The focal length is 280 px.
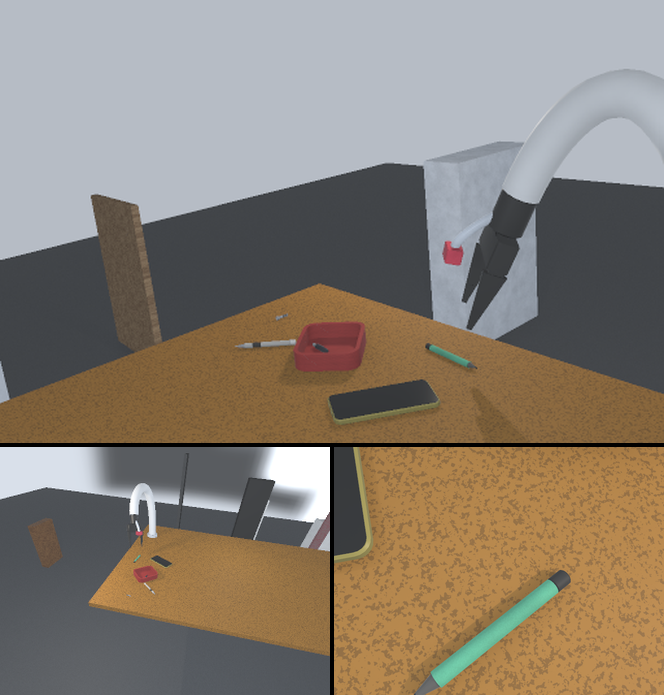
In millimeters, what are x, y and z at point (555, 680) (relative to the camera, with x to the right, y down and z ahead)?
(33, 64, 167)

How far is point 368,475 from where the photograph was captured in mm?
184

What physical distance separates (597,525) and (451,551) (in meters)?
0.10

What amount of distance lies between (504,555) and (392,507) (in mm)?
78

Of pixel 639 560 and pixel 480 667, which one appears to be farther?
pixel 639 560

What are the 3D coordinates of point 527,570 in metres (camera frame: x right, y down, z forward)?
(0.018, -0.001, 0.182)

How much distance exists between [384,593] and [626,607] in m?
0.15

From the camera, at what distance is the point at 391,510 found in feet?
0.59

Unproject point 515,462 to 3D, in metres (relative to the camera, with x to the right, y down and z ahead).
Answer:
(0.012, -0.076, 0.200)

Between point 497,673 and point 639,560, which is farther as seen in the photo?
point 639,560

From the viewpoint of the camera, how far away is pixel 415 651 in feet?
0.53

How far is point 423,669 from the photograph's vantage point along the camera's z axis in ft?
0.52

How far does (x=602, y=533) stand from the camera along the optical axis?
0.640ft

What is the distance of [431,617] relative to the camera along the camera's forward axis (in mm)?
167

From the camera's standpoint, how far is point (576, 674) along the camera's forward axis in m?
0.17

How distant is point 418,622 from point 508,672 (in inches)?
2.37

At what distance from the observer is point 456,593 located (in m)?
0.17

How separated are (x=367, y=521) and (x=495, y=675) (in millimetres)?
118

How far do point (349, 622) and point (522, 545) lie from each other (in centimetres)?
11.3

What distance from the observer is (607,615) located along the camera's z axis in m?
0.18
